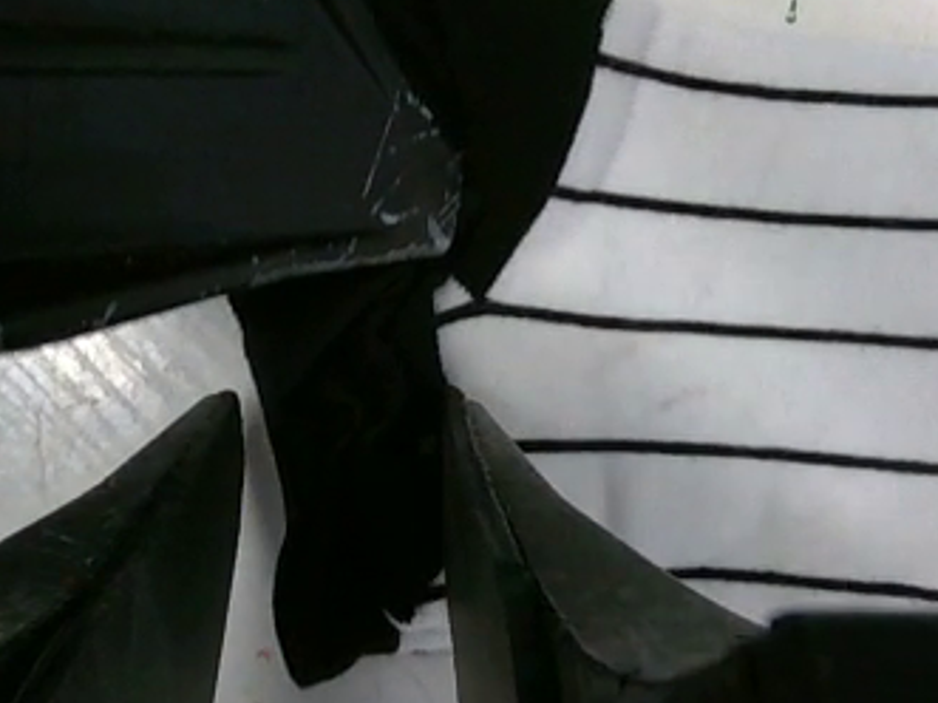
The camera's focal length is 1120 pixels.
**Question:** What's the along-axis gap between the gripper tips and the black cuff near x=488, y=24, in meters?
**Answer:** 0.044 m

**Question:** Is the black cuff near x=488, y=24 on the gripper's right or left side?
**Answer:** right

